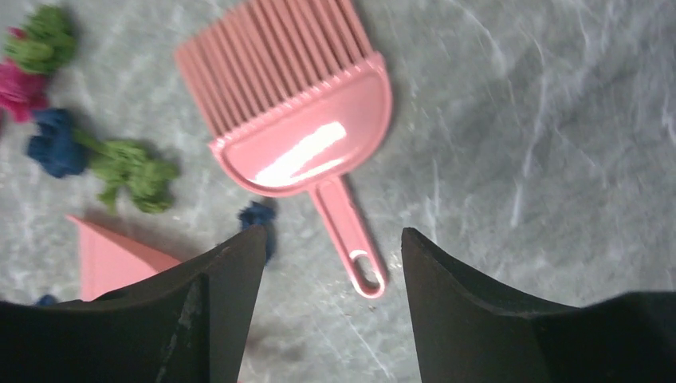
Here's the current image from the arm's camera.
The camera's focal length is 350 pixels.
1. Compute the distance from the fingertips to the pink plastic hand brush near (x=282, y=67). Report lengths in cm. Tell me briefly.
Roughly 11.1 cm.
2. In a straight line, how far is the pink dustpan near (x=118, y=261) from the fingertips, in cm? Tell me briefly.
About 21.9 cm.
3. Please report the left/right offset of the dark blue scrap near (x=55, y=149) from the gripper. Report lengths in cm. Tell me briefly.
Probably 18.8 cm to the left.
